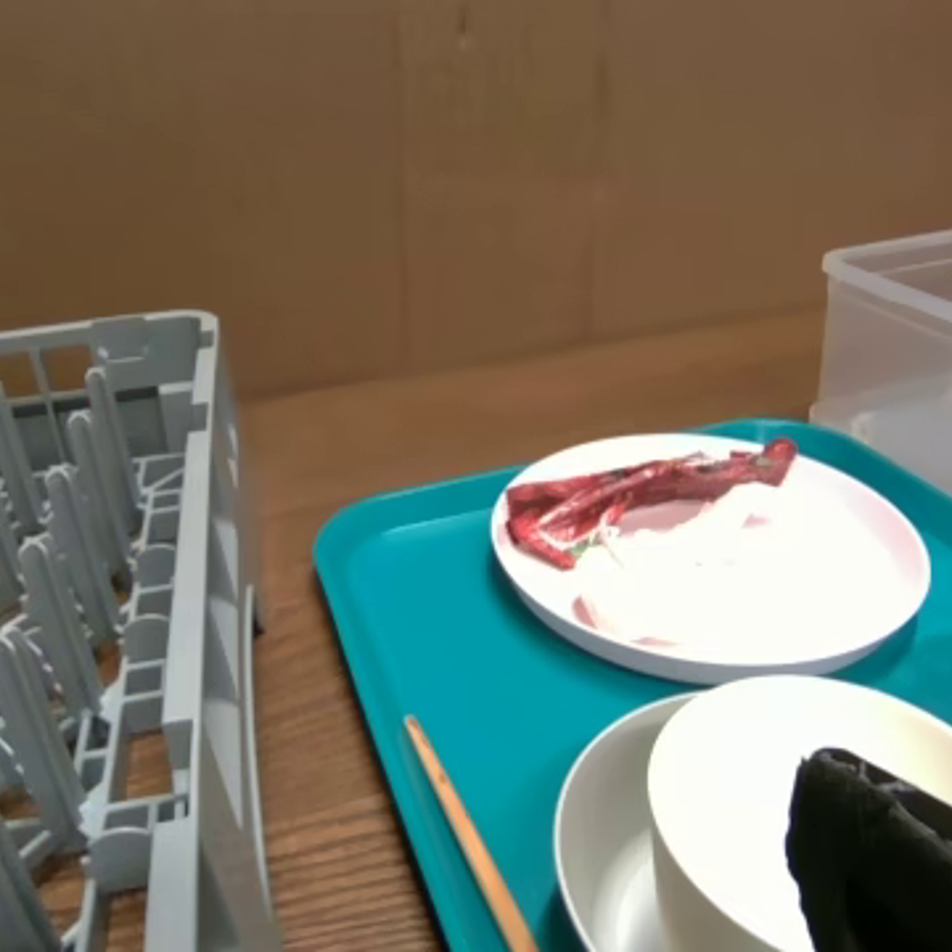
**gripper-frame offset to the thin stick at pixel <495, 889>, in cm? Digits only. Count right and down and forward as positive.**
+3.5, +15.5, +10.9

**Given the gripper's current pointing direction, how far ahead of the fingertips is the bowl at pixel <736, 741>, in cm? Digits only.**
8.2

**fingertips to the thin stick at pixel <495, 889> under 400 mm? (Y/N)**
Y

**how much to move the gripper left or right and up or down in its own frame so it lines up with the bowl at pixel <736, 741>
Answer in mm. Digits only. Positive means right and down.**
+83, +70

